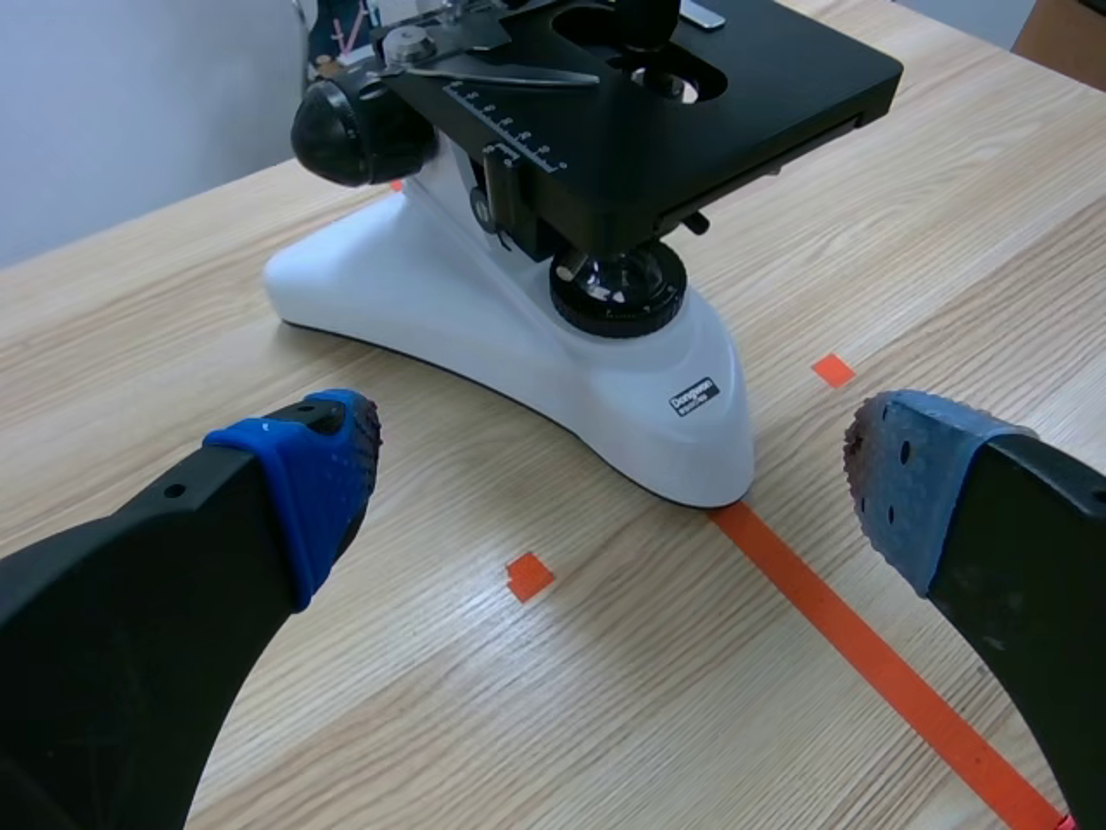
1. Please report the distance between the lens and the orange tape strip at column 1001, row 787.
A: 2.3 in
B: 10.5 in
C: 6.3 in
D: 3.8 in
B
